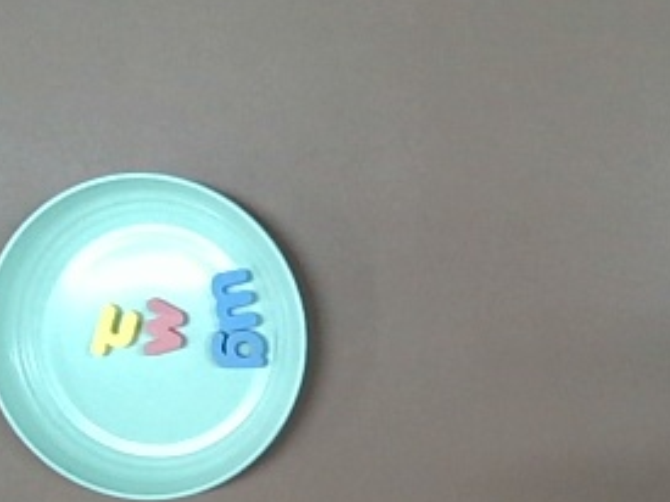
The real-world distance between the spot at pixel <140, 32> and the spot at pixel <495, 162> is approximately 23 cm.
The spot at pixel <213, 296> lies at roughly 60 cm from the camera.
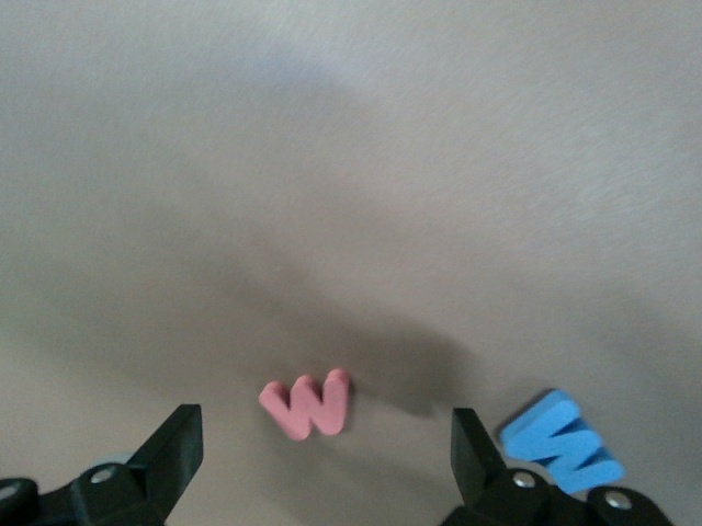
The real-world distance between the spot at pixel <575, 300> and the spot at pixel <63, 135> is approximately 20 cm.
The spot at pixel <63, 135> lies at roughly 16 cm from the camera.
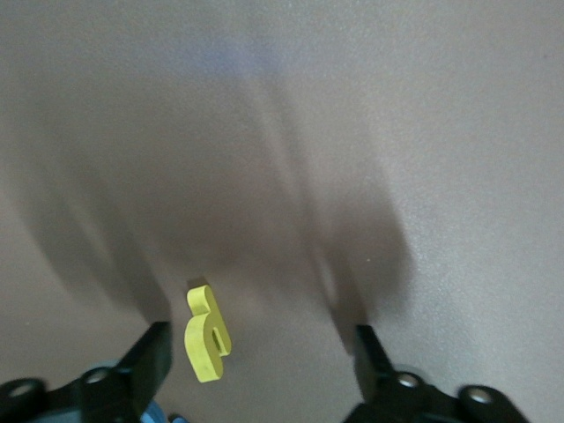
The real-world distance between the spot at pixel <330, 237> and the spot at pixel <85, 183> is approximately 10 cm.
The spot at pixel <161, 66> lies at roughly 12 cm from the camera.
